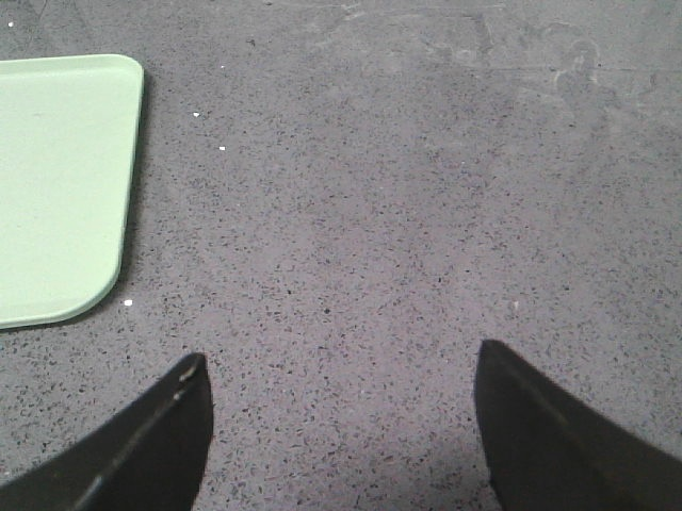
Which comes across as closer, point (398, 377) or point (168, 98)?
point (398, 377)

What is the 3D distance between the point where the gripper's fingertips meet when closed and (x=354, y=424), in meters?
0.17

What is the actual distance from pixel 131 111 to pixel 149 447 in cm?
39.7

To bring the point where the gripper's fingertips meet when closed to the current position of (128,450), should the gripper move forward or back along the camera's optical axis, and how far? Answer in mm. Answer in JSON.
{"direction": "back", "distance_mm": 41}

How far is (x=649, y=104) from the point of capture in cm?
44.7

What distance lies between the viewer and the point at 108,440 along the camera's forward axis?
0.259 ft

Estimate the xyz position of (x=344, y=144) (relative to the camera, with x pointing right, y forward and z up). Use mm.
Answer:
(5, 410, 78)

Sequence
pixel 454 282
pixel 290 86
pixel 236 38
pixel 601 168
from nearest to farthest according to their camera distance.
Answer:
pixel 454 282
pixel 601 168
pixel 290 86
pixel 236 38

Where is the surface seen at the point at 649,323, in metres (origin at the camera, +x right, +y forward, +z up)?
(0.183, 0.311, -0.047)

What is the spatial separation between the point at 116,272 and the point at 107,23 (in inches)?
12.85

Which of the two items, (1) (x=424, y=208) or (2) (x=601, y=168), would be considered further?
(2) (x=601, y=168)

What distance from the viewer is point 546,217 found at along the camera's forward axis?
0.36 meters

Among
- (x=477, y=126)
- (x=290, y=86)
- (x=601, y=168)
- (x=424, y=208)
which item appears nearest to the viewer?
(x=424, y=208)

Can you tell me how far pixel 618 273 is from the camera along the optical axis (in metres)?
0.33

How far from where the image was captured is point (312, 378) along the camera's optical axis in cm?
28.5

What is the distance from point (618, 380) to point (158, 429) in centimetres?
27.6

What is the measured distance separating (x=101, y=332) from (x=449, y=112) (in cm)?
31.0

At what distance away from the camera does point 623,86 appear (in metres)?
0.46

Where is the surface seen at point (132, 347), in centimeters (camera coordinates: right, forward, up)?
(-11.5, 29.6, -5.9)

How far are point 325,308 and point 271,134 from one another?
168mm

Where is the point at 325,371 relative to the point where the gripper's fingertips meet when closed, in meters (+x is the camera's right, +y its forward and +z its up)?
(-0.010, 0.172, -0.038)

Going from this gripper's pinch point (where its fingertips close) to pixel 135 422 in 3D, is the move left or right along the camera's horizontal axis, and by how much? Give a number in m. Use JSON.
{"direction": "left", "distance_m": 0.035}

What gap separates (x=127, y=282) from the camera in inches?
12.74

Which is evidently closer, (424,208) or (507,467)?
(507,467)

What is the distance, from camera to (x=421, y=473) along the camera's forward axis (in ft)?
0.84

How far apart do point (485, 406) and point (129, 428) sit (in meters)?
0.07

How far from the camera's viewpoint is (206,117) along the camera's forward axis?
1.406ft
